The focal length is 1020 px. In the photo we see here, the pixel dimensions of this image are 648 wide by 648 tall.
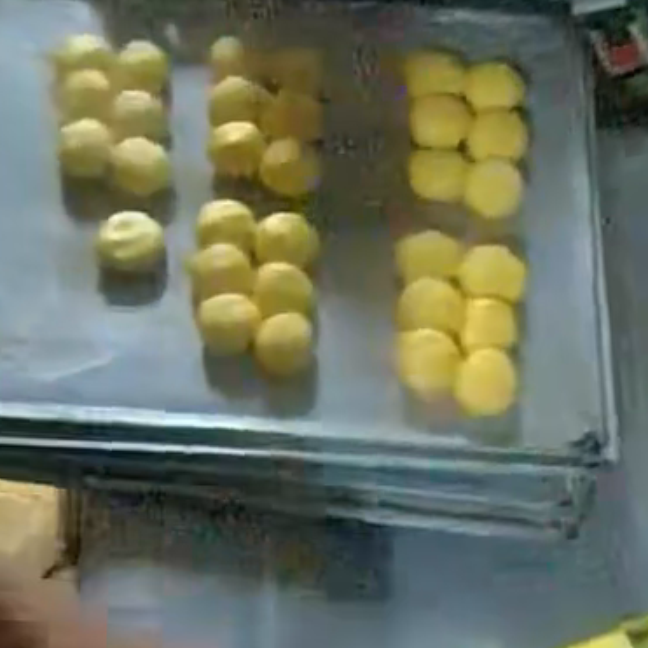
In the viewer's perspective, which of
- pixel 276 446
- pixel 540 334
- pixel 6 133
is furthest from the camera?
pixel 540 334

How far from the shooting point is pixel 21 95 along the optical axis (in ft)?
2.29

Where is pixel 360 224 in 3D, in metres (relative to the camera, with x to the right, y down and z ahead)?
(0.024, -0.065, 0.667)

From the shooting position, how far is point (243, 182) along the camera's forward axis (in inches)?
26.22

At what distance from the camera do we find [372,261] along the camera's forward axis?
25.83 inches

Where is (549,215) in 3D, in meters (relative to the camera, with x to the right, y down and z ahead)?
(0.209, -0.101, 0.959)

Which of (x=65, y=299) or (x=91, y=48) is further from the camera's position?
(x=91, y=48)

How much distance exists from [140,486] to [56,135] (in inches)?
9.64

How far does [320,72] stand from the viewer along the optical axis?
27.37 inches

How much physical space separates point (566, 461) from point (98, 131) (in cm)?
37.2

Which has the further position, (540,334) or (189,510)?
(540,334)

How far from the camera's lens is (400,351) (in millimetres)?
637

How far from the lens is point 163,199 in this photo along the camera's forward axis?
0.66 meters

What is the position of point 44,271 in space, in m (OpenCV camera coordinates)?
(-0.179, -0.033, 0.645)

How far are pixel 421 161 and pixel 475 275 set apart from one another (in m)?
0.09

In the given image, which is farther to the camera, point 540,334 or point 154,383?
point 540,334

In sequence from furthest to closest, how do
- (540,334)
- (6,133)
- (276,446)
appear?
1. (540,334)
2. (6,133)
3. (276,446)

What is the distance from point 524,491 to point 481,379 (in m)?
0.07

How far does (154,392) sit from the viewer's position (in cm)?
62.1

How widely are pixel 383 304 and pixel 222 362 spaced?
0.354 ft

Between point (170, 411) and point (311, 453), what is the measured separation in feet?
0.29

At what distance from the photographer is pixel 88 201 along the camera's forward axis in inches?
26.09

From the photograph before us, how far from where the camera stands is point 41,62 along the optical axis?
707mm
